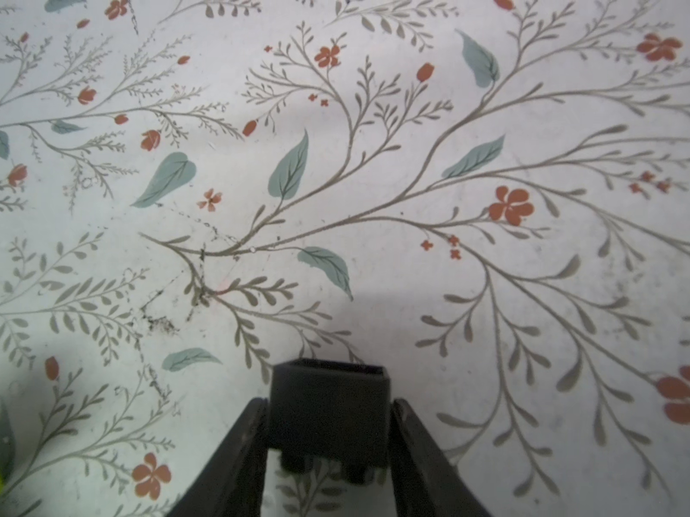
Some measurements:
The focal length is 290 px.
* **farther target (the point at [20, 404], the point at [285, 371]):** point at [20, 404]
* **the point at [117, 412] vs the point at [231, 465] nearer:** point at [231, 465]
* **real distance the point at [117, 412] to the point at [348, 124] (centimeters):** 15
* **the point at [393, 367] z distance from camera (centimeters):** 11
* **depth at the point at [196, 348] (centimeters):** 11
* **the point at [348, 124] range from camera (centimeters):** 13
